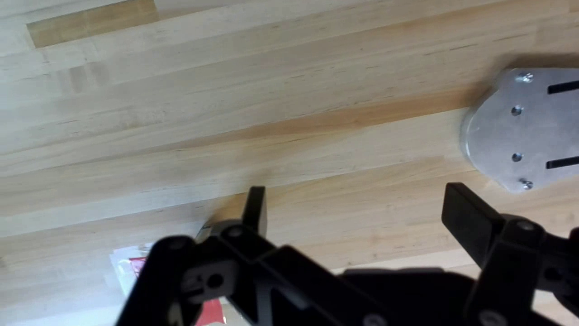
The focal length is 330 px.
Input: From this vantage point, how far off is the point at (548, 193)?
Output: Approx. 52.0 cm
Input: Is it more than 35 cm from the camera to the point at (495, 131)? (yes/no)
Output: Yes
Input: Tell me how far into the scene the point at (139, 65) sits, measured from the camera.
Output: Approx. 47.5 cm
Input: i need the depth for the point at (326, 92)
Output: Approx. 48.1 cm
